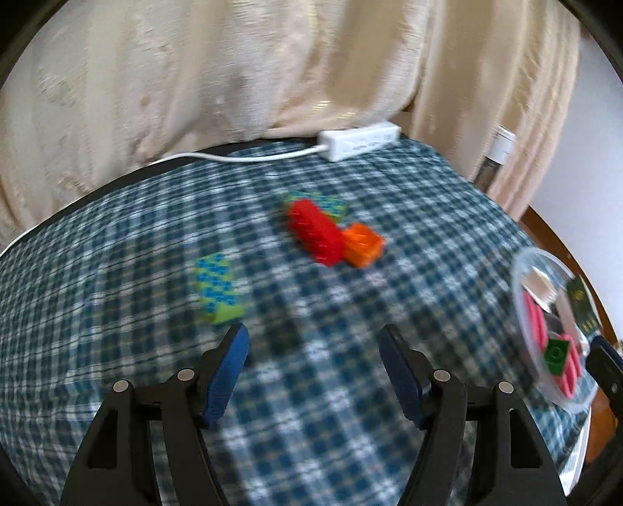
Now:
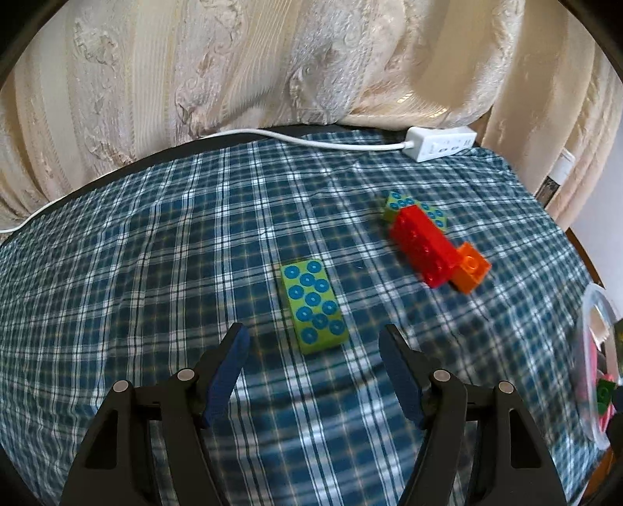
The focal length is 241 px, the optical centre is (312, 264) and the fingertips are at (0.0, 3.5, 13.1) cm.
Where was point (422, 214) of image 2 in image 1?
[311, 204]
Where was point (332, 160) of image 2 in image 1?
[251, 172]
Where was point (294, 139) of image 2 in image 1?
[221, 158]
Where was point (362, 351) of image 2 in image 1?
[259, 320]
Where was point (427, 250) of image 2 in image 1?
[311, 233]
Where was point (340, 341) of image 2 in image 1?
[238, 312]
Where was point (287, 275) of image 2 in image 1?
[199, 266]
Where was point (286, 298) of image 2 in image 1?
[201, 284]
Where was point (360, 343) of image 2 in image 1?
[258, 314]
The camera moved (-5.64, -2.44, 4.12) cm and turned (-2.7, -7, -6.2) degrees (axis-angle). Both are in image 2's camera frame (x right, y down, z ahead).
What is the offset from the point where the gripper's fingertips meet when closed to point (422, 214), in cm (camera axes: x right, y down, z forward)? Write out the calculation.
In image 1: (311, 204)
Lens distortion: too large to triangulate
Estimated depth ≈ 17.9 cm
Right of the camera ≈ 9.0 cm
Down from the camera ≈ -4.1 cm
From the fingertips = (right, down, depth) - fingertips = (9.0, -4.1, 17.9) - (0.0, 3.5, 13.1) = (9.0, -7.6, 4.8) cm
Between the fingers? no
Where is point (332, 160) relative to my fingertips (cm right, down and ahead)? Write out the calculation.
In image 1: (251, 172)
Lens distortion: too large to triangulate
Estimated depth ≈ 27.3 cm
Right of the camera ≈ 2.4 cm
Down from the camera ≈ -12.5 cm
From the fingertips = (right, down, depth) - fingertips = (2.4, -12.5, 27.3) - (0.0, 3.5, 13.1) = (2.4, -16.0, 14.2) cm
Between the fingers? no
